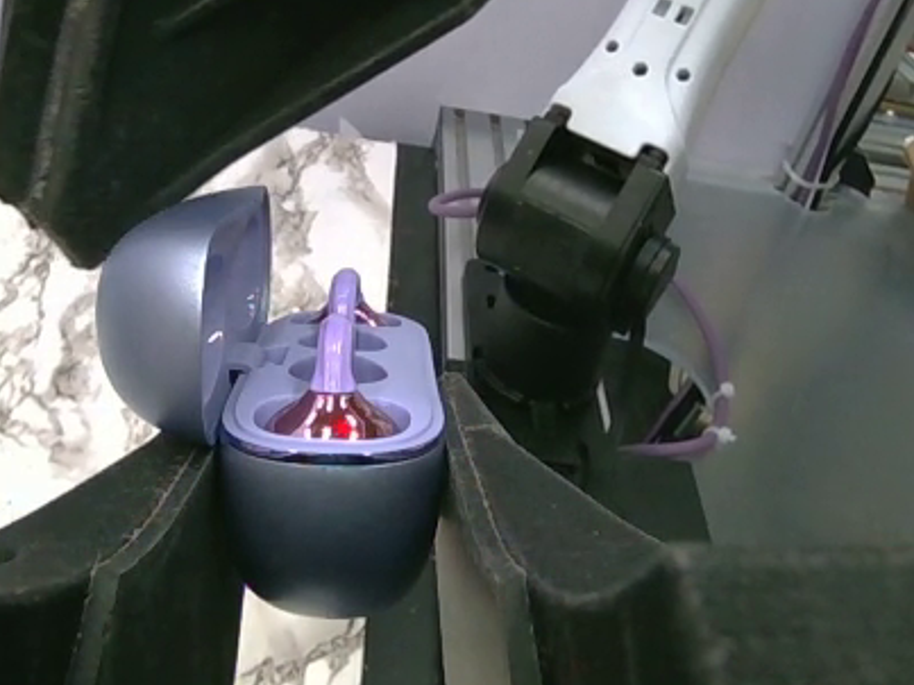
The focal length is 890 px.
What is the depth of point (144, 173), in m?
0.134
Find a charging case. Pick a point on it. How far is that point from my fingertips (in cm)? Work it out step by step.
Where the fingertips would meet: at (342, 397), depth: about 14.9 cm
Charging case: at (332, 518), depth: about 9.7 cm
Ahead = object depth - fingertip depth = 9.7 - 14.9 = -5.2 cm
Right of the fingertips: about 0.1 cm
Down from the fingertips: about 0.7 cm
Total distance = sqrt(ahead^2 + right^2 + down^2) = sqrt((-5.2)^2 + 0.1^2 + 0.7^2) = 5.2 cm
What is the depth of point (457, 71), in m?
0.701
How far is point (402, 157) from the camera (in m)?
0.666
